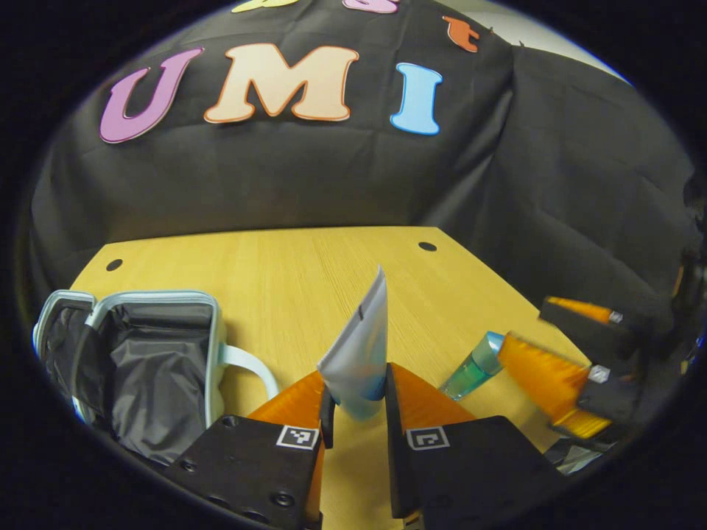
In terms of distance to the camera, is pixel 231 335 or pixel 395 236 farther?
pixel 395 236

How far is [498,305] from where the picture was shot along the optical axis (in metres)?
0.430

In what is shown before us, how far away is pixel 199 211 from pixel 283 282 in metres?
0.335

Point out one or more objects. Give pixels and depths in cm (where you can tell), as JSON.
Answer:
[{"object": "tube", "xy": [358, 346], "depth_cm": 8.8}, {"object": "wooden table", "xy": [306, 272], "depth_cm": 45.8}, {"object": "open suitcase", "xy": [144, 361]}]

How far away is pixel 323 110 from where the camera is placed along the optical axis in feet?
1.431

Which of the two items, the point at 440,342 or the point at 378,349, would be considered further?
the point at 440,342

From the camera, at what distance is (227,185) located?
0.484m

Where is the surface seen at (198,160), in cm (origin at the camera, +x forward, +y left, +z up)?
(41.1, 36.4, 27.6)

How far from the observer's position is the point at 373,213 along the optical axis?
2.220 feet

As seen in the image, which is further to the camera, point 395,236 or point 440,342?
point 395,236

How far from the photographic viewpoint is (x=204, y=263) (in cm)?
43.7

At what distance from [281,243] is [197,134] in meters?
0.378

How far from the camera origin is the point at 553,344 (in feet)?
1.067

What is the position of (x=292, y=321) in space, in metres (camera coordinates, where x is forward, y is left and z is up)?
(0.344, 0.095, -0.098)

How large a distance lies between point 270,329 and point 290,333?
3.2cm

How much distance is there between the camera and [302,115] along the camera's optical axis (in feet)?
1.414

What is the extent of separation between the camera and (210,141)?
0.393 meters

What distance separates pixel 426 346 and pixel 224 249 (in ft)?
1.575
